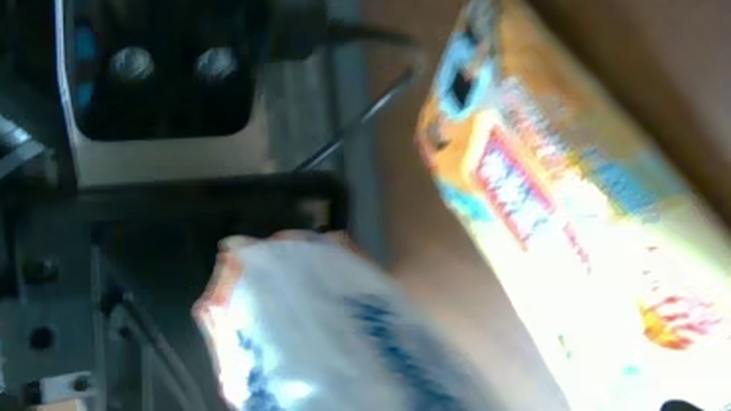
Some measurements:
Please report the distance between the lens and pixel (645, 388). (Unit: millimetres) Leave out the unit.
267
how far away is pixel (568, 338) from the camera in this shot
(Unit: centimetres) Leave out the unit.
30.3
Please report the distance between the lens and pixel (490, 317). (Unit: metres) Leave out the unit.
0.425
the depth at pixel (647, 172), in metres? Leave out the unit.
0.243
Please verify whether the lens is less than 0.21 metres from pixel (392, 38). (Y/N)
N.
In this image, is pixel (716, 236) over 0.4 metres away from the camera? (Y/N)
N.
